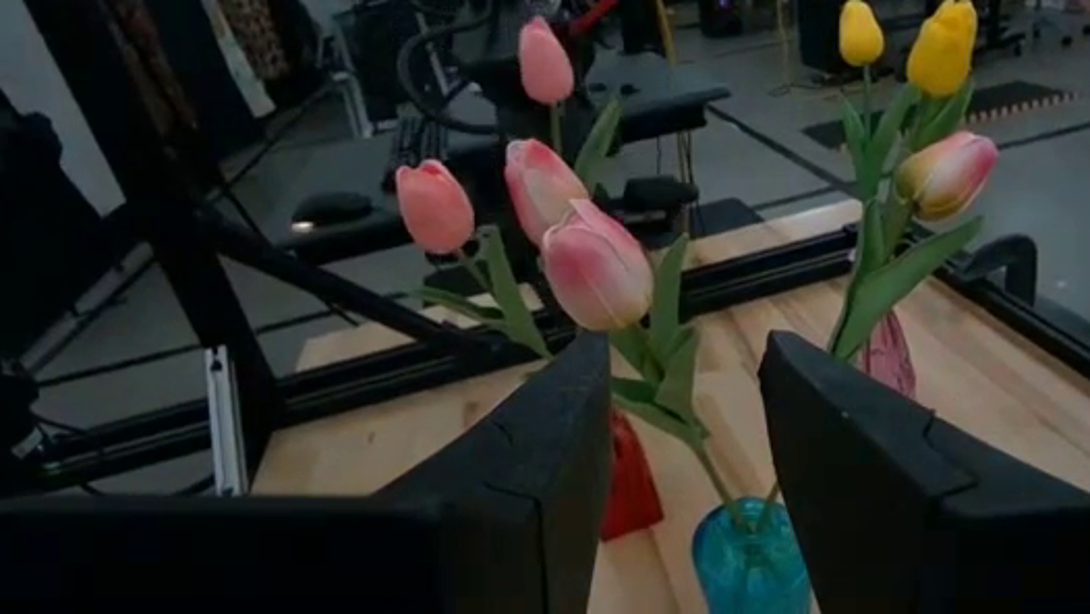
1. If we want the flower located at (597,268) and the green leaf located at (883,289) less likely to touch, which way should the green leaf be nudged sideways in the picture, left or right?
right
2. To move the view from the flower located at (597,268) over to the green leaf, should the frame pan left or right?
right
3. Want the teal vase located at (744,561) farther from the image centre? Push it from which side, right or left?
left
